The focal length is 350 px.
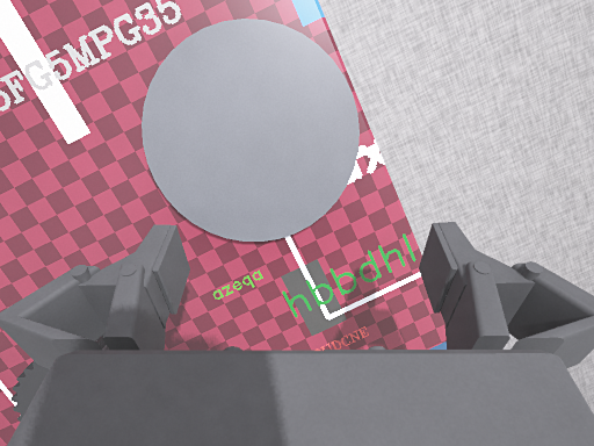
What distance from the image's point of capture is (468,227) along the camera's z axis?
3.881ft

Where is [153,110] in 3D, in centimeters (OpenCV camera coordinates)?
(-6.4, -5.0, 15.8)

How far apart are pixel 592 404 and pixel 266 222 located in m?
1.836

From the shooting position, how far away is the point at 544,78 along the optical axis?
1090 millimetres

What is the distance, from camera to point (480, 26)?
41.00 inches

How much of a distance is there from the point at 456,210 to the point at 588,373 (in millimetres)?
874

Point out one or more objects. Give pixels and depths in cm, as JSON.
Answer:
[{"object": "coaster", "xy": [250, 130], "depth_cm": 16.3}]

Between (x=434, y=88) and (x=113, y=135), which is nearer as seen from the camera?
(x=113, y=135)

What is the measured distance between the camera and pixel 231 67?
0.513 ft

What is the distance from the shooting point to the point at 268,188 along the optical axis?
17.0cm

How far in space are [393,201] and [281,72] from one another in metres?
0.082

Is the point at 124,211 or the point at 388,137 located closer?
the point at 124,211

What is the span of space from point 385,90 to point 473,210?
49.1cm

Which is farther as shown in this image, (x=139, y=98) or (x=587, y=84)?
(x=587, y=84)

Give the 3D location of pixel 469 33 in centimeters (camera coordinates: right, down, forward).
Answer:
(50.7, -55.8, 104.3)

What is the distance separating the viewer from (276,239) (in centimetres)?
18.0

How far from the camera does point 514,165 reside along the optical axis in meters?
1.146

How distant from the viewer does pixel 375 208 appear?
0.180 m
